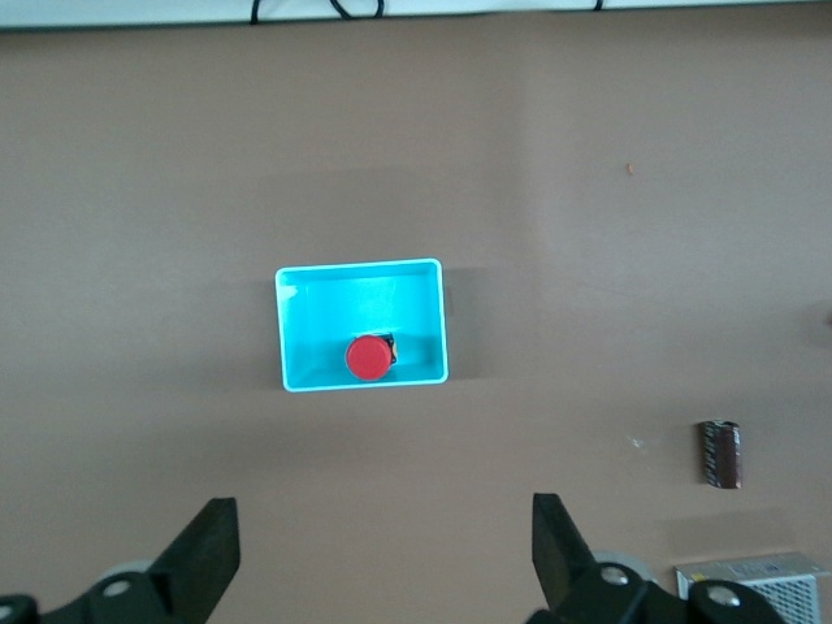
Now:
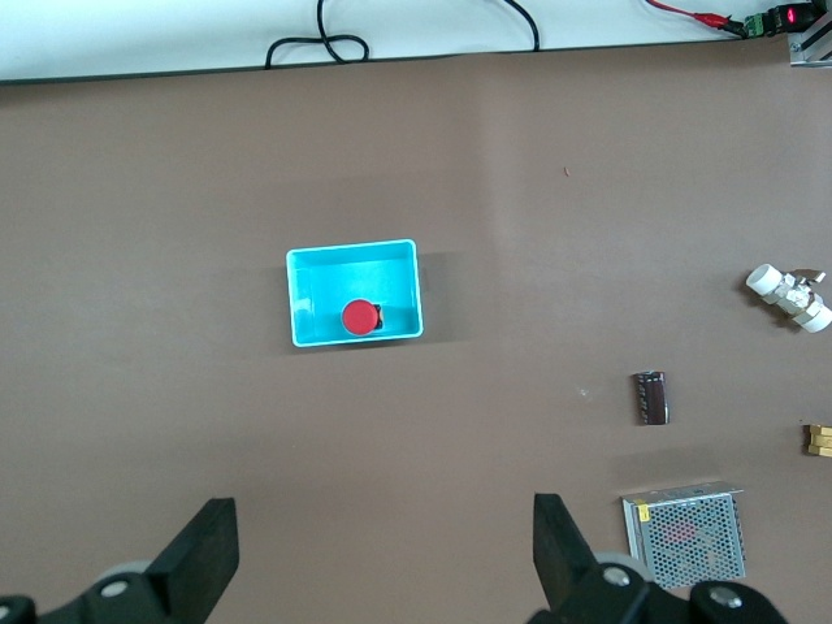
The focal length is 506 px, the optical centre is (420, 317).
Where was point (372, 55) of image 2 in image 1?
[388, 10]
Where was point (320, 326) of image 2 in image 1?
[318, 356]
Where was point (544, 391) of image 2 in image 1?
[589, 441]
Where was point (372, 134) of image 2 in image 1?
[386, 114]
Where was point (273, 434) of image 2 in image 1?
[260, 485]
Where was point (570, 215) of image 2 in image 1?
[631, 224]
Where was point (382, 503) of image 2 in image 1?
[391, 568]
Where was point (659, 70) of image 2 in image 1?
[755, 39]
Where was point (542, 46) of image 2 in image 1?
[606, 3]
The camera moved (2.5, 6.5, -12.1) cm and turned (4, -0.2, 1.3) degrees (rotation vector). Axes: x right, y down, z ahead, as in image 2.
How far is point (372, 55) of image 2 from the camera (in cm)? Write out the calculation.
In image 1: (388, 10)
Lens distortion: small
With the camera's turn undone = (388, 10) rotated by (-4, 0.2, -1.3) degrees = (385, 57)
Shift in x = 385 − 372 = 13 px
Pixels from centre = 385 − 420 = -35 px
Depth = (focal length × move right − pixels from centre × move ahead) ÷ shift = (506 × 2.5 − (-35) × (-12.1)) ÷ 13 = (1265 − 423.5) ÷ 13 = 841.5 ÷ 13 = 64.7 cm
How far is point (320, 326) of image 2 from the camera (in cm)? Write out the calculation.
In image 1: (318, 356)
Lens distortion: small
With the camera's turn undone = (318, 356) rotated by (-4, 0.2, -1.3) degrees = (320, 394)
Shift in y = 394 − 326 = 68 px
Pixels from centre = 394 − 317 = 77 px
Depth = (focal length × move down − pixels from centre × move ahead) ÷ shift = (506 × 6.5 − 77 × (-12.1)) ÷ 68 = (3289 − (-931.7)) ÷ 68 = 4220.7 ÷ 68 = 62.1 cm
